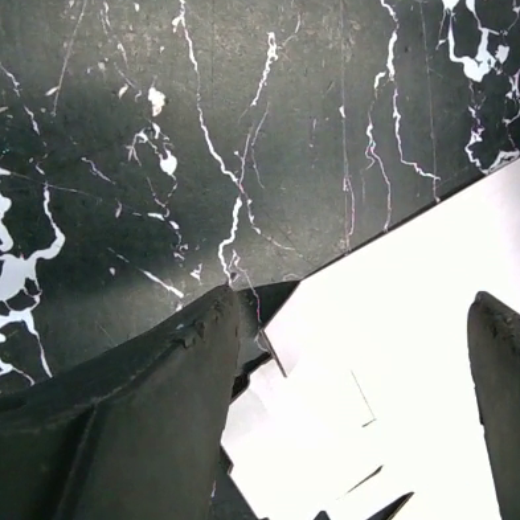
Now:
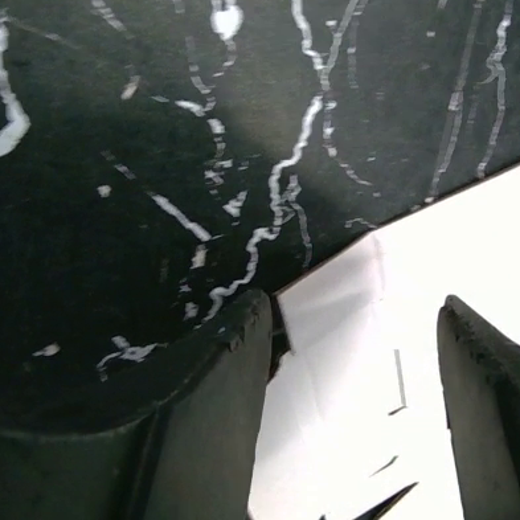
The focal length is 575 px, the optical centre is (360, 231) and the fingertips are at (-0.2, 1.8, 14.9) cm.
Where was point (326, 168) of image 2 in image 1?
[256, 242]
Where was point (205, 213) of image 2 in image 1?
[178, 279]
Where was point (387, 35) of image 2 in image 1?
[278, 152]
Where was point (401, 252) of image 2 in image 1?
[336, 293]
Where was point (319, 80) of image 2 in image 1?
[237, 187]
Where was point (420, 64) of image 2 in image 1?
[309, 165]
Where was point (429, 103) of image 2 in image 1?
[325, 189]
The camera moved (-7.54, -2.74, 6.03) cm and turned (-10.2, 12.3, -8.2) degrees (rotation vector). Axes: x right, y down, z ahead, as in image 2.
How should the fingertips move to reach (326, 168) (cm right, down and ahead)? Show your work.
Same point in image 1: (256, 242)
Lens distortion: small
Corrected for the turn = (256, 242) rotated by (10.2, -12.3, 8.2) degrees = (126, 110)
Shift in x = 126 − 326 = -200 px
Pixels from centre = 126 − 360 = -234 px
Depth = (focal length × move right − pixels from centre × move ahead) ÷ shift = (575 × (-7.54) − (-234) × 6.03) ÷ (-200) = (-4335.5 − (-1411.02)) ÷ (-200) = -2924.48 ÷ (-200) = 14.6 cm
Right of the camera = (x − centre x) × depth ÷ focal length = (326 − 360) × 14.6 ÷ 575 = -0.9 cm
Down from the camera = (y − centre y) × depth ÷ focal length = (168 − 231) × 14.6 ÷ 575 = -1.6 cm
Offset = (right, down, depth) − fingertips = (-0.9, -1.6, 14.6) − (-0.2, 1.8, 14.9) = (-0.7, -3.4, -0.3) cm
Between the fingers? no
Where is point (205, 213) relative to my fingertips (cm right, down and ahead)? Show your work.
Same point in image 1: (178, 279)
Lens distortion: small
Corrected for the turn = (178, 279) rotated by (10.2, -12.3, 8.2) degrees = (31, 137)
Shift in x = 31 − 205 = -174 px
Pixels from centre = 31 − 360 = -329 px
Depth = (focal length × move right − pixels from centre × move ahead) ÷ shift = (575 × (-7.54) − (-329) × 6.03) ÷ (-174) = (-4335.5 − (-1983.87)) ÷ (-174) = -2351.63 ÷ (-174) = 13.5 cm
Right of the camera = (x − centre x) × depth ÷ focal length = (205 − 360) × 13.5 ÷ 575 = -3.6 cm
Down from the camera = (y − centre y) × depth ÷ focal length = (213 − 231) × 13.5 ÷ 575 = -0.4 cm
Offset = (right, down, depth) − fingertips = (-3.6, -0.4, 13.5) − (-0.2, 1.8, 14.9) = (-3.4, -2.2, -1.4) cm
Between the fingers? no
